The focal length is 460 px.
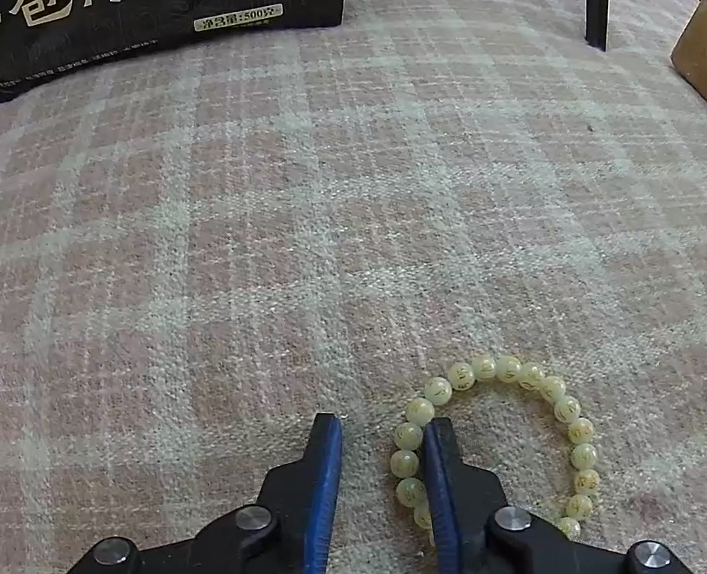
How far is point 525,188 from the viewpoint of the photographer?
165mm

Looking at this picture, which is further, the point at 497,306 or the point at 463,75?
the point at 463,75

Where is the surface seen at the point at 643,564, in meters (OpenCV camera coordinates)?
(0.047, 0.045, 0.055)

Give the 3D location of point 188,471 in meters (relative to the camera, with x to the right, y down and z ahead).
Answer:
(-0.045, 0.049, 0.113)

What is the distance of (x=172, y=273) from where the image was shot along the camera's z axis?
0.468 feet

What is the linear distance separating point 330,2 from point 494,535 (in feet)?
0.801

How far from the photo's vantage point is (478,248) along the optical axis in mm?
150

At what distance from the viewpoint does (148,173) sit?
0.540 feet

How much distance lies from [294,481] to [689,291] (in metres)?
0.156

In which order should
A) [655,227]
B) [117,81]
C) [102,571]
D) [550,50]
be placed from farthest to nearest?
[550,50] → [117,81] → [655,227] → [102,571]

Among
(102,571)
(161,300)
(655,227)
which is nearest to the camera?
(102,571)

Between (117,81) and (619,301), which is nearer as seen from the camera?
(619,301)

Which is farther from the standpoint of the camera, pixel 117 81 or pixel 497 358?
pixel 117 81

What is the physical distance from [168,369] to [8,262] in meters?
0.088

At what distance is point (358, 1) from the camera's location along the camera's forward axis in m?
0.241

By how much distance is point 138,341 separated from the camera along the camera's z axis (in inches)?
5.14

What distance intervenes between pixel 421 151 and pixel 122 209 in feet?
0.377

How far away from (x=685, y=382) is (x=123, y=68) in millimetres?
288

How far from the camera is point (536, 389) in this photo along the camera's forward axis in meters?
0.124

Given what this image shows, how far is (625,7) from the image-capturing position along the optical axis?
0.282 m

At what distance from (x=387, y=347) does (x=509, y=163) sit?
0.093 meters

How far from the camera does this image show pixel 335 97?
0.188 meters

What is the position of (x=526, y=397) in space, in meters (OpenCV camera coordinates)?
(0.050, 0.032, 0.125)
